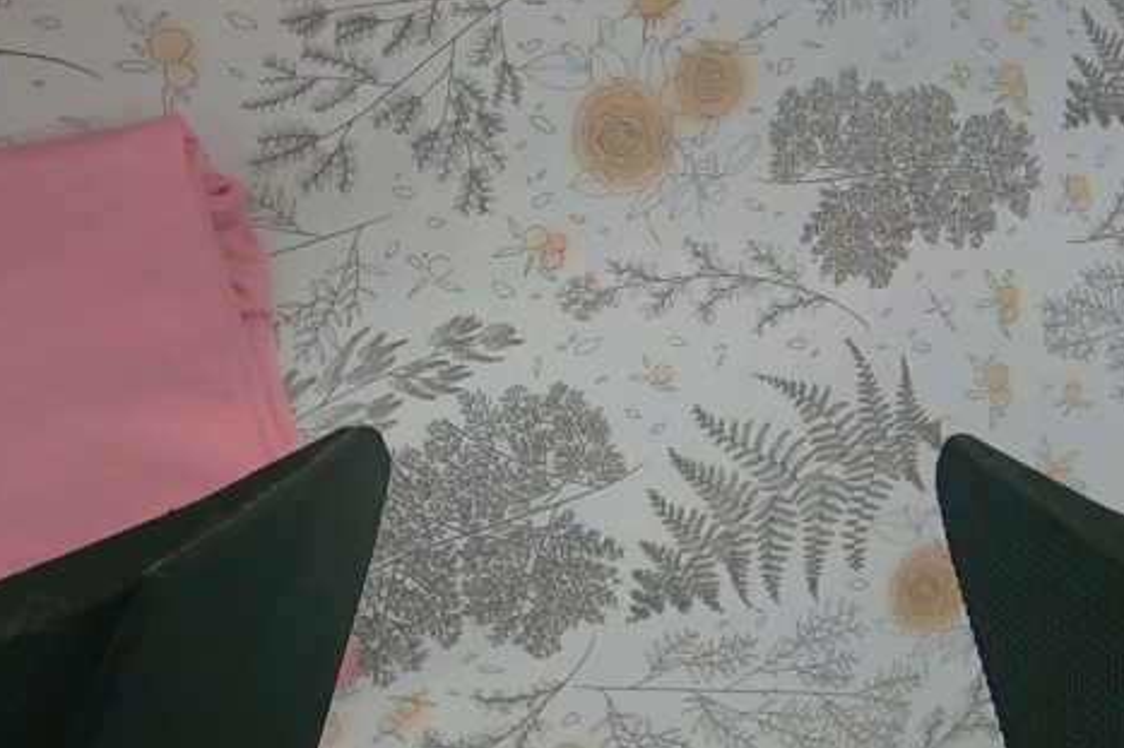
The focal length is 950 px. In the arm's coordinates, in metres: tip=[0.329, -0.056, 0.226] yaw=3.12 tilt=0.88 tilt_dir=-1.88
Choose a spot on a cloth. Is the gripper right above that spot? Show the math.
Cloth: at (95, 369)
Spot straight below the gripper: (471, 359)
Error right in the image ≈ -0.119 m
Error up in the image ≈ 0.000 m
Image right, in the arm's axes = (cos(yaw), sin(yaw)) = (cos(3.12), sin(3.12)) = (-1.000, 0.022)
Image up, in the arm's axes = (-sin(yaw), cos(yaw)) = (-0.022, -1.000)
Move = error right × image right + error up × image up = -0.119 × (-1.000, 0.022) + 0.000 × (-0.022, -1.000) = (0.119, -0.003) m
New position = tip + move = (0.329, -0.056) + (0.119, -0.003) = (0.448, -0.059) m
Distance to move = √(0.119² + (-0.003)²) = 0.119 m
Lined up (within 0.02 m)? 0.119 ≥ 0.02, so no
